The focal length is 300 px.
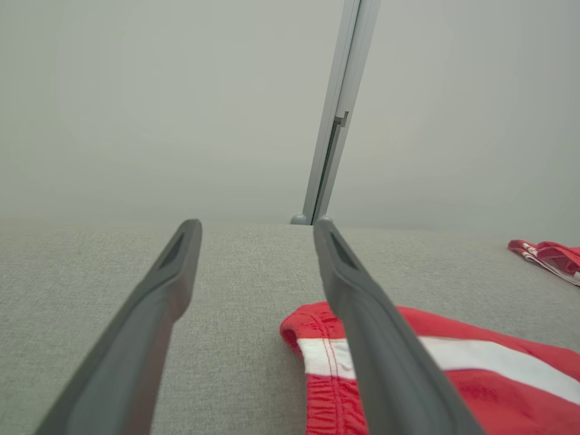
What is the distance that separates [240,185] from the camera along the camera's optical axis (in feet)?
2.341

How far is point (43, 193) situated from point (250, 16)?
61.4 cm

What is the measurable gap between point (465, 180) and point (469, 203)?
0.077 metres

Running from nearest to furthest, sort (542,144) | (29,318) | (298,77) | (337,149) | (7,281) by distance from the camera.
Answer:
(29,318)
(7,281)
(298,77)
(337,149)
(542,144)

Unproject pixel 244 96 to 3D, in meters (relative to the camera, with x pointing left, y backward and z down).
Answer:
(0.098, -0.621, -0.261)

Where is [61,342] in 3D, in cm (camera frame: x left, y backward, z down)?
(17.5, -21.1, 9.7)

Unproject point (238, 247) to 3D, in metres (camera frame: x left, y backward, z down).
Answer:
(0.065, -0.370, 0.037)

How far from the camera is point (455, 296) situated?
339mm

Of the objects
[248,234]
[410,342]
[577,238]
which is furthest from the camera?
[577,238]

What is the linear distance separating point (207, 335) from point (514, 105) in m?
0.870

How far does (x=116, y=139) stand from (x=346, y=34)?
1.773 feet

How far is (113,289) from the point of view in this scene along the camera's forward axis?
26.8 cm

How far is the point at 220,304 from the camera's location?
273 millimetres

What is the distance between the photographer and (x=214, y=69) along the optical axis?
586 millimetres

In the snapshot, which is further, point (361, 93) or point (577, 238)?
point (577, 238)

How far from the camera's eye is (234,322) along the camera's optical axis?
0.256 meters

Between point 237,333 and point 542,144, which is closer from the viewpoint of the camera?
point 237,333

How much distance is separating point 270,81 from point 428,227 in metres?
0.593

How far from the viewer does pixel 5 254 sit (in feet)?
0.960

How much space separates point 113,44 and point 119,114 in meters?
0.135

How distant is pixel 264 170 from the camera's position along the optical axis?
70.7cm

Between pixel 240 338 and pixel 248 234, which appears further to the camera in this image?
pixel 248 234

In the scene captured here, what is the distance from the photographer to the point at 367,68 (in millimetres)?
639
